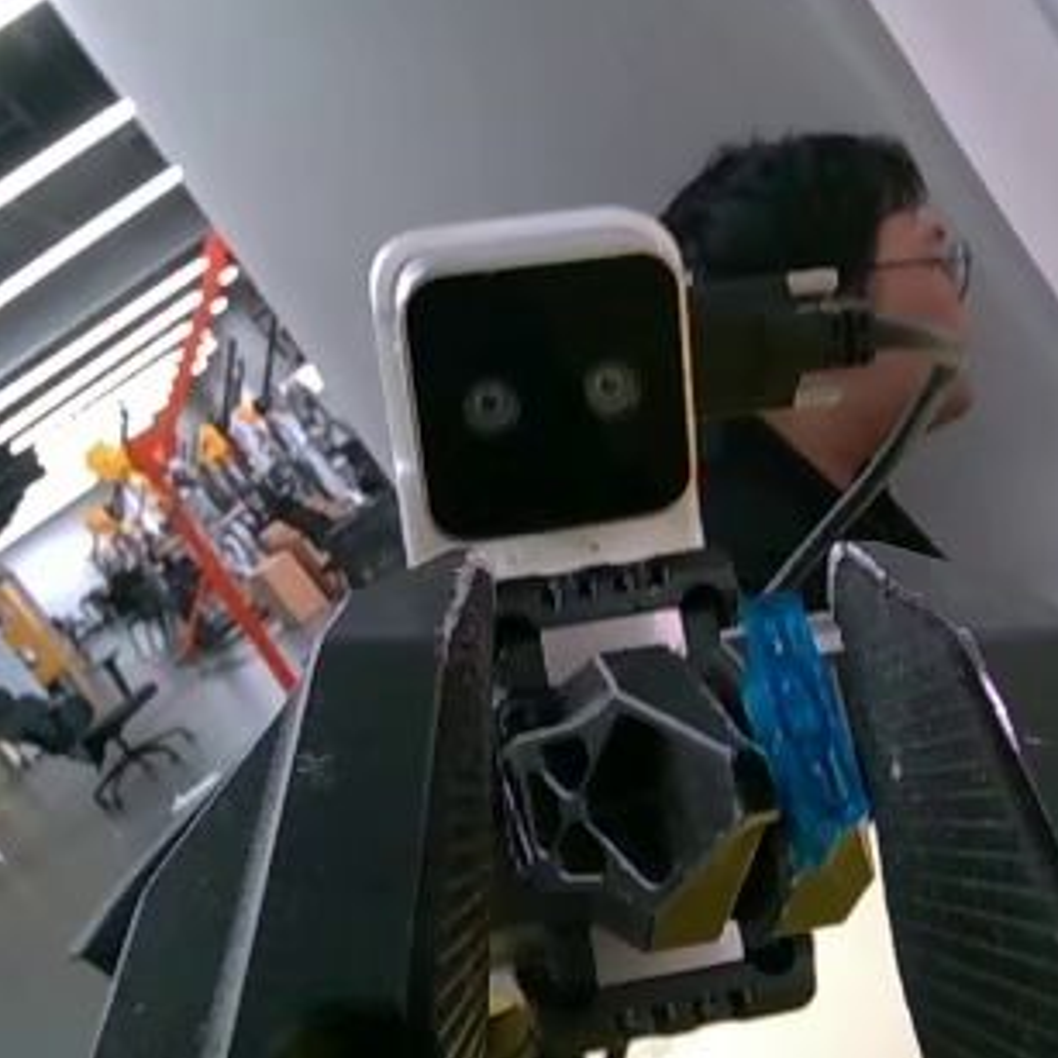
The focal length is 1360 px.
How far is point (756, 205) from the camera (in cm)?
90.9
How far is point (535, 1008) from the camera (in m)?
0.148
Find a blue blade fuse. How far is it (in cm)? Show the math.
Pixel: (794, 704)
Opposite edges: (759, 598), (836, 845)
Apparent size = sqrt((836 - 759)^2 + (845 - 598)^2) = 259 px
Actual size: about 2.1 cm
Distance from the camera = focal length * actual size / apparent size = 1360 * 2.1 / 259 = 11.0 cm
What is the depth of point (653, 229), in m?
0.201
